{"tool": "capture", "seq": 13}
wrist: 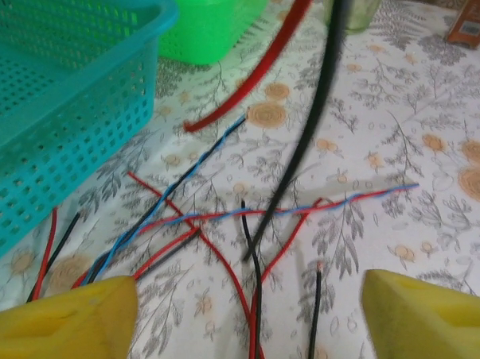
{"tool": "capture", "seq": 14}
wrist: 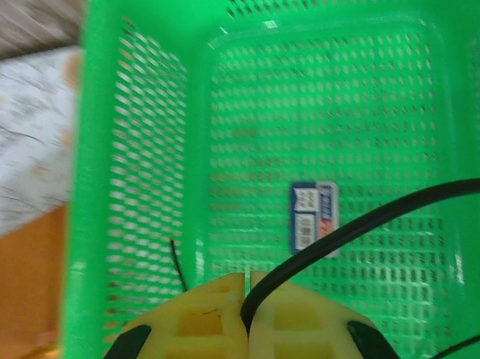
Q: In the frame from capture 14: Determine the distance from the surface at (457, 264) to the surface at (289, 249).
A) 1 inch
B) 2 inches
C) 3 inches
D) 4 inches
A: D) 4 inches
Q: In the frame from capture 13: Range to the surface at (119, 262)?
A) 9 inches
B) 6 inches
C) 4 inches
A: A) 9 inches
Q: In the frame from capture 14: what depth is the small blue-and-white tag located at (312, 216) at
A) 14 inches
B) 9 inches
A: B) 9 inches
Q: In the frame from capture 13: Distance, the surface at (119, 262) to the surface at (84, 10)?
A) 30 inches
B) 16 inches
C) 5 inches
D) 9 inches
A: D) 9 inches
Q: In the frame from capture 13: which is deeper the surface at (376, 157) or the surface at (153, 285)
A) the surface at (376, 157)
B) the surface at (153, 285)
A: A) the surface at (376, 157)
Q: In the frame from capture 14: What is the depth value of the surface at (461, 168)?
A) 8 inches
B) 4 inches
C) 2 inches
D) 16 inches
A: A) 8 inches
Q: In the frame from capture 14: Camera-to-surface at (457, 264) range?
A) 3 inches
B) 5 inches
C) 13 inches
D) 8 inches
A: D) 8 inches
